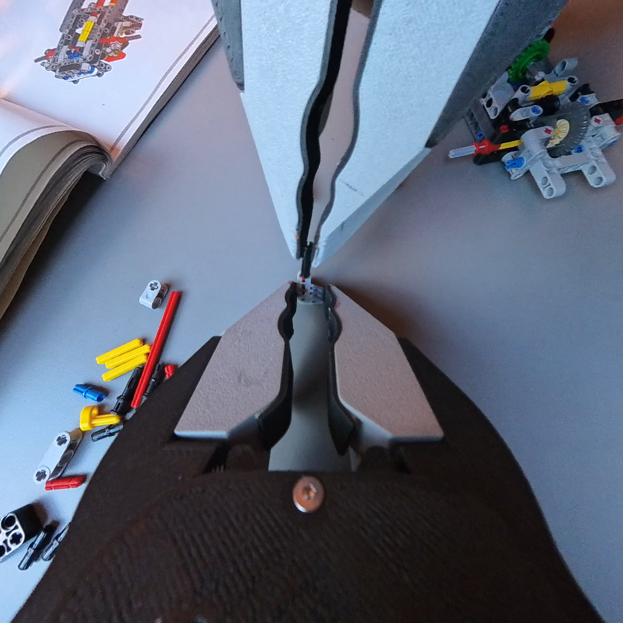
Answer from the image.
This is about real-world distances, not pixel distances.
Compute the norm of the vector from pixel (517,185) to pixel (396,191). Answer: 3 in
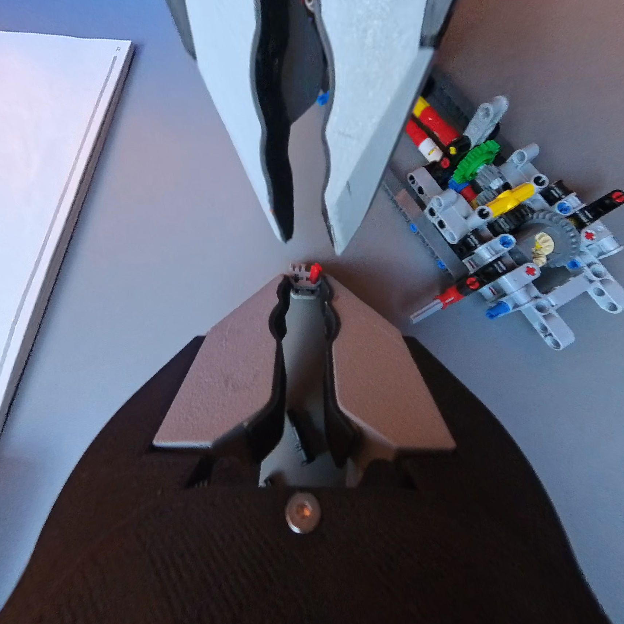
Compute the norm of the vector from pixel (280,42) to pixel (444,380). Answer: 4 in
